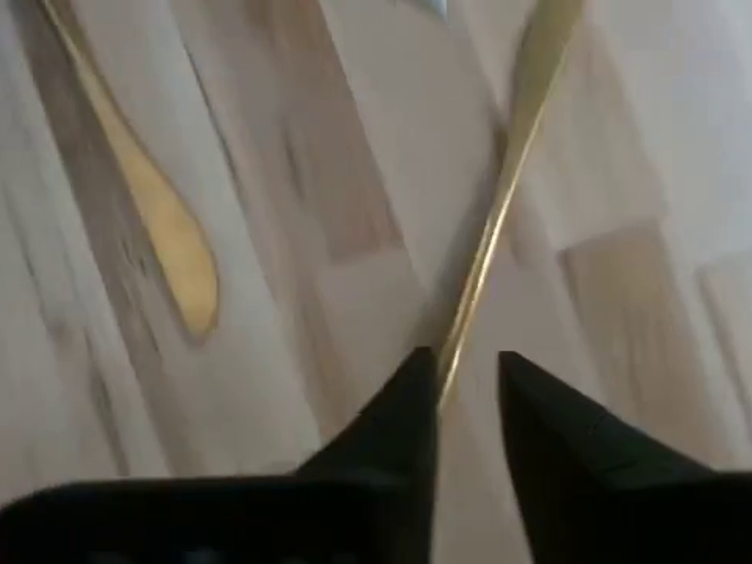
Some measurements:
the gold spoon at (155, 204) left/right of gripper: left
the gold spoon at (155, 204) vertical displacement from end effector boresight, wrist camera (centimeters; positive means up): +2.4
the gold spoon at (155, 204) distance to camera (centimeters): 15.3
